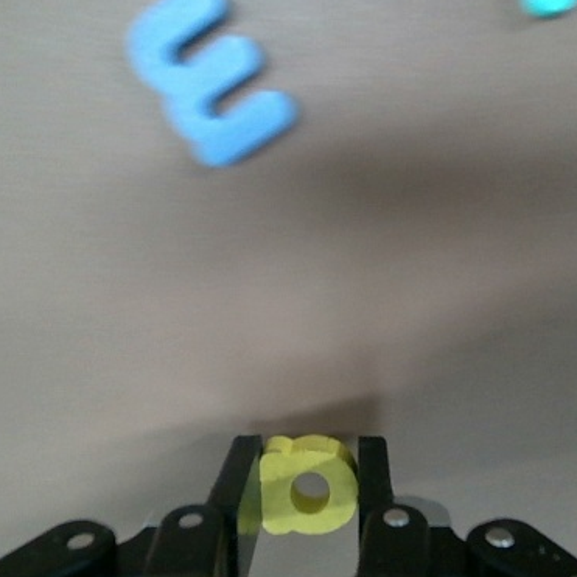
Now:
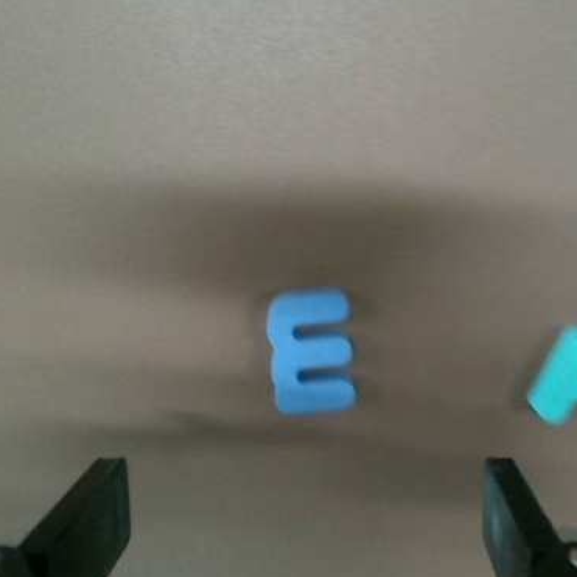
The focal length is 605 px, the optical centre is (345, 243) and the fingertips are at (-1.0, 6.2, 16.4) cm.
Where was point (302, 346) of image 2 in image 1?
[192, 70]
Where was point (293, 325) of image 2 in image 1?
[164, 49]
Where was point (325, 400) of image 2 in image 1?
[259, 125]
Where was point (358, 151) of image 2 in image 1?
out of view
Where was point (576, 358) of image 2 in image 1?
out of view
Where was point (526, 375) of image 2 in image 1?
out of view
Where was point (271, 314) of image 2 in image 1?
[131, 48]
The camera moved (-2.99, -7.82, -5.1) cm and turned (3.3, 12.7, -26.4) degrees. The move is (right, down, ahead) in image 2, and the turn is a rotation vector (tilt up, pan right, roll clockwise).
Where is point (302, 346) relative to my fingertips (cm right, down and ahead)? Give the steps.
Same point in image 1: (192, 70)
Lens distortion: small
Without the rotation = (192, 70) rotated by (-3.3, -12.7, 26.4) degrees = (141, 12)
Shift in y = 12 - 346 = -334 px
Pixels from centre = 12 - 243 = -231 px
Depth = (focal length · move down - pixels from centre · move ahead) / shift = (605 · (-7.82) - (-231) · (-5.1)) / (-334) = (-4731.1 - 1178.1) / (-334) = -5909.2 / (-334) = 17.7 cm
Right of the camera = (x - centre x) · depth / focal length = (302 - 345) · 17.7 / 605 = -1.3 cm
Down from the camera = (y - centre y) · depth / focal length = (346 - 243) · 17.7 / 605 = 3.0 cm
Offset = (right, down, depth) - fingertips = (-1.3, 3.0, 17.7) - (-1.0, 6.2, 16.4) = (-0.3, -3.2, 1.3) cm
Is that point where the fingertips would close? no
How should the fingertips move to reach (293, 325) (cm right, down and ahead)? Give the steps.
Same point in image 1: (164, 49)
Lens distortion: small
Without the rotation = (164, 49) rotated by (-3.3, -12.7, 26.4) degrees = (124, -22)
Shift in y = -22 - 325 = -347 px
Pixels from centre = -22 - 243 = -265 px
Depth = (focal length · move down - pixels from centre · move ahead) / shift = (605 · (-7.82) - (-265) · (-5.1)) / (-347) = (-4731.1 - 1351.5) / (-347) = -6082.6 / (-347) = 17.5 cm
Right of the camera = (x - centre x) · depth / focal length = (293 - 345) · 17.5 / 605 = -1.5 cm
Down from the camera = (y - centre y) · depth / focal length = (325 - 243) · 17.5 / 605 = 2.4 cm
Offset = (right, down, depth) - fingertips = (-1.5, 2.4, 17.5) - (-1.0, 6.2, 16.4) = (-0.5, -3.8, 1.1) cm
Is that point where the fingertips would close? no
